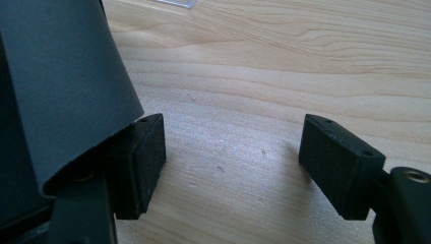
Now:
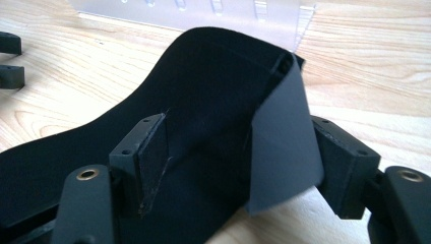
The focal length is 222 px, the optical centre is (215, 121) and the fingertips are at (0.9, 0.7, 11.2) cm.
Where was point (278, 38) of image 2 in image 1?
out of view
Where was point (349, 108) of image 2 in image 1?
[244, 66]
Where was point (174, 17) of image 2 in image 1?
out of view
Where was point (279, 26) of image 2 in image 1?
out of view
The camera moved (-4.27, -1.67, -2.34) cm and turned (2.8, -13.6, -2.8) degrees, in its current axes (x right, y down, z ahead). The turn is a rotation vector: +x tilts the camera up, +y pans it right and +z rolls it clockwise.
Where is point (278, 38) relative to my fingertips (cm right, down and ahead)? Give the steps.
Same point in image 1: out of view, so can't triangulate
Depth ~ 18.7 cm
Right of the camera = (x - centre x) * depth / focal length = (278 - 215) * 18.7 / 222 = 5.3 cm
Down from the camera = (y - centre y) * depth / focal length = (38 - 121) * 18.7 / 222 = -7.0 cm
From the fingertips = (right, down, depth) - fingertips = (5.3, -7.0, 18.7) - (0.9, 0.7, 11.2) = (4.4, -7.7, 7.5) cm
Between the fingers? no
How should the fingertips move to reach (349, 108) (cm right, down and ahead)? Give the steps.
Same point in image 1: (244, 66)
Lens distortion: small
Without the rotation = (244, 66) rotated by (-2.8, 13.6, 2.8) degrees = (302, 77)
Disparity in x = 302 - 349 = -47 px
Pixels from centre = 302 - 215 = 87 px
Depth = (focal length * move right - pixels from centre * move ahead) / disparity = (222 * (-4.27) - 87 * (-2.34)) / (-47) = (-947.94 - (-203.58)) / (-47) = -744.36 / (-47) = 15.8 cm
Right of the camera = (x - centre x) * depth / focal length = (349 - 215) * 15.8 / 222 = 9.5 cm
Down from the camera = (y - centre y) * depth / focal length = (108 - 121) * 15.8 / 222 = -0.9 cm
From the fingertips = (right, down, depth) - fingertips = (9.5, -0.9, 15.8) - (0.9, 0.7, 11.2) = (8.6, -1.6, 4.6) cm
Between the fingers? no
